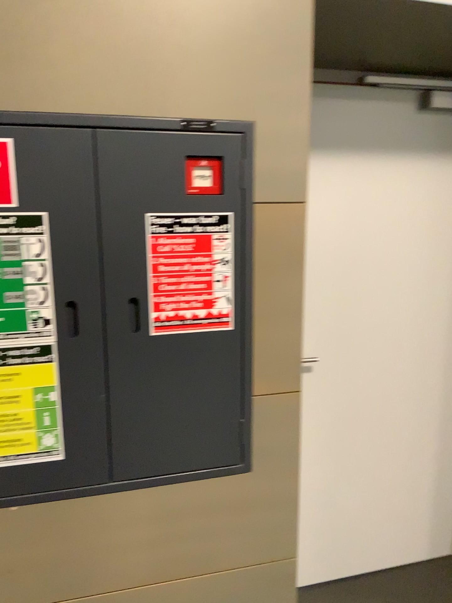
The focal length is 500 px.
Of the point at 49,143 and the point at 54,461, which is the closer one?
the point at 49,143

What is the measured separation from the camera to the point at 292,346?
4.23 ft

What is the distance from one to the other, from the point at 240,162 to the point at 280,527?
1.01 metres

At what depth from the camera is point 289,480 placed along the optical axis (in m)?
1.38

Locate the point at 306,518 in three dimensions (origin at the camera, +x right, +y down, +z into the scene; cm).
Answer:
(33, 91, 204)

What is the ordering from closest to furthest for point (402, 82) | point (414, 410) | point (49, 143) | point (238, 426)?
point (49, 143) < point (238, 426) < point (402, 82) < point (414, 410)

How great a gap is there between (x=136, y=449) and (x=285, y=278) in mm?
576

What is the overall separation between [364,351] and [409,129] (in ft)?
2.80

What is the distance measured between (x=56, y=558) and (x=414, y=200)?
167 centimetres

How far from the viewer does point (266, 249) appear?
1264mm

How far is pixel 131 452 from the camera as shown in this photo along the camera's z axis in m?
1.27

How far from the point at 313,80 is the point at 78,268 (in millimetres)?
1083

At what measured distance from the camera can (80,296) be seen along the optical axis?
1.17 m

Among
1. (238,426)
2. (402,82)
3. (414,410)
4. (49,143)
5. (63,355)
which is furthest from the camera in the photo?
(414,410)

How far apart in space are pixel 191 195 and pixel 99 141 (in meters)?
0.24

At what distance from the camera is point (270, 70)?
1186 millimetres

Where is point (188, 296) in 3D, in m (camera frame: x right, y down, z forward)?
(-0.09, 0.00, 1.23)

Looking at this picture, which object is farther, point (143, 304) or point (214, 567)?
point (214, 567)

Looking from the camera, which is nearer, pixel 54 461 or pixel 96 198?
pixel 96 198

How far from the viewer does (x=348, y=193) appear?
6.03ft

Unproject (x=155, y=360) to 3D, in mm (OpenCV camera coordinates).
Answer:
(-173, 162, 1242)

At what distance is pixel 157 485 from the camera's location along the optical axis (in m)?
1.31

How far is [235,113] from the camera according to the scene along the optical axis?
1166 mm
